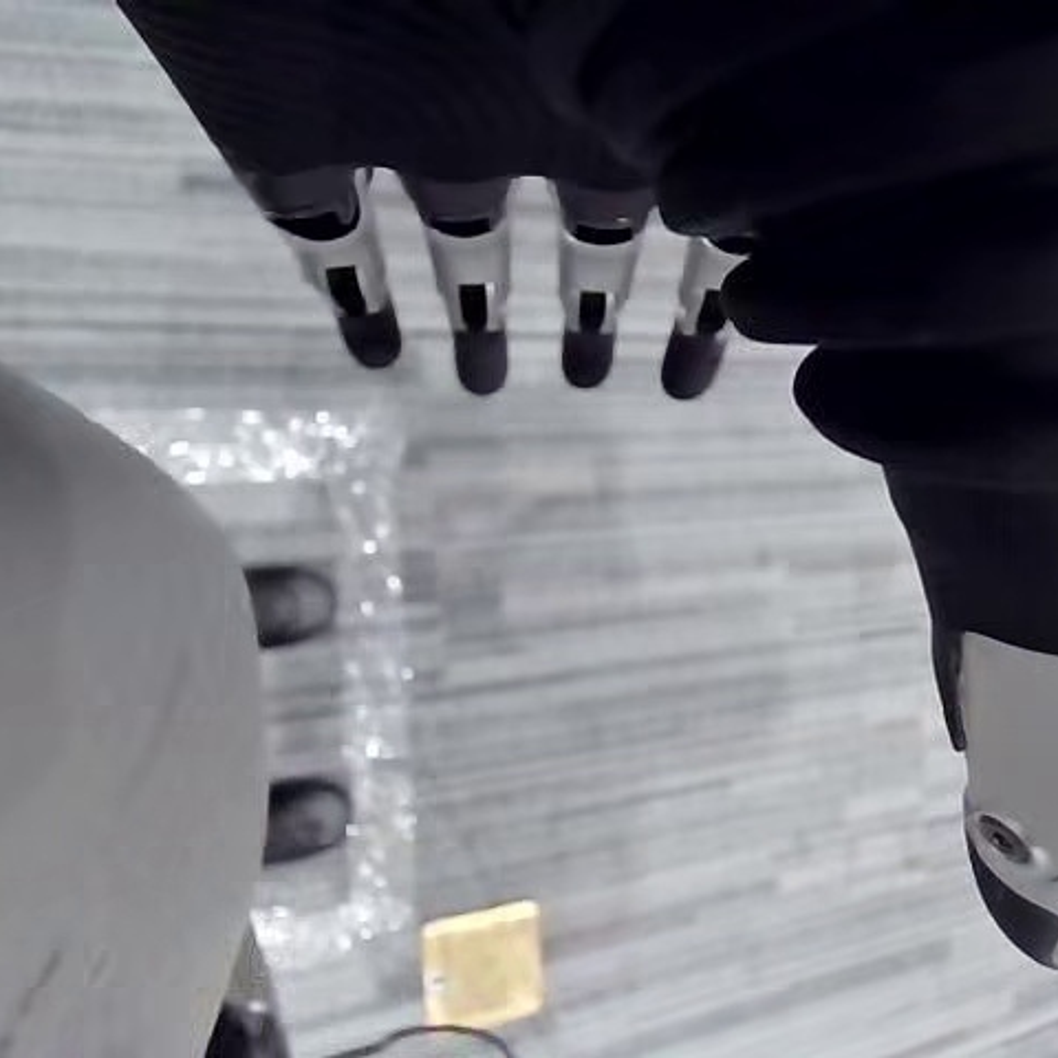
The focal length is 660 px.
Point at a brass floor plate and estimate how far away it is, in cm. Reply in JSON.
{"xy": [486, 981], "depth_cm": 64.6}
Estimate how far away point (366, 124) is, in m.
0.074
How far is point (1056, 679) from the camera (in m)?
0.066
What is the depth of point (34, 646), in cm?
9.2
